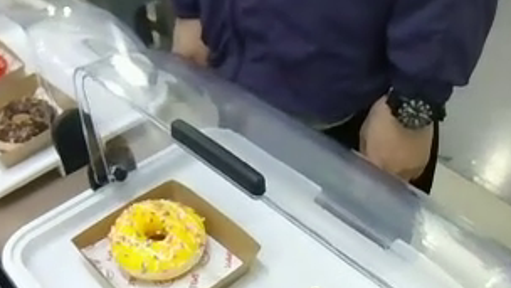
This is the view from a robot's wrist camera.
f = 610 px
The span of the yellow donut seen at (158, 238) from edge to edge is 9.2 cm.
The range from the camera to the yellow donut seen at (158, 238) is 60.1 cm.
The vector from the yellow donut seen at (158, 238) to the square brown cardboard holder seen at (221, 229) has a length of 6.2 cm.
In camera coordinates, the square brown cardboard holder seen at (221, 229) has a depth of 59.8 cm.
